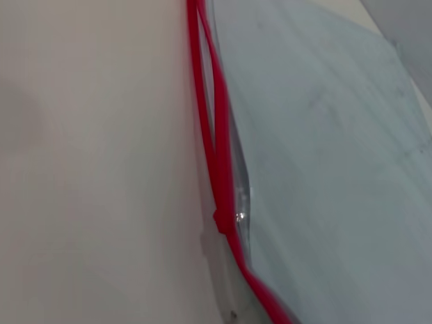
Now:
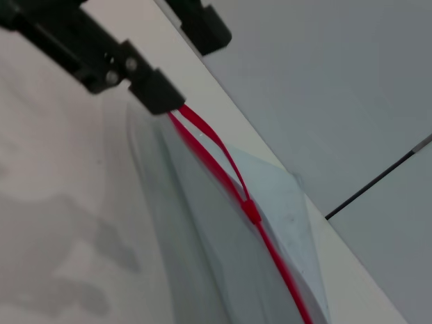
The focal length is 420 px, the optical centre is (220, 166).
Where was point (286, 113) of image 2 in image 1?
out of view
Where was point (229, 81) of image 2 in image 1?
out of view
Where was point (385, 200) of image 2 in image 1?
out of view
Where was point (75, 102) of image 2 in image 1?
out of view
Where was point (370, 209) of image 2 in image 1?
out of view
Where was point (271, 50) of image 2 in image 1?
out of view
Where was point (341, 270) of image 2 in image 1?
out of view
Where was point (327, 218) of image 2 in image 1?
out of view
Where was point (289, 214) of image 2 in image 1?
[407, 115]
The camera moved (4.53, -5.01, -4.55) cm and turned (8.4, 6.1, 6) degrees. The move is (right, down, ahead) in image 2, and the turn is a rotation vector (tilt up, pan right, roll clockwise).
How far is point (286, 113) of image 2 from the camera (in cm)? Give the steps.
Match in image 1: out of view, so can't triangulate
Depth by eye ≈ 44.3 cm
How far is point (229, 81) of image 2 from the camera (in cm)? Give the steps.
Match in image 1: out of view, so can't triangulate
Depth by eye ≈ 48.7 cm
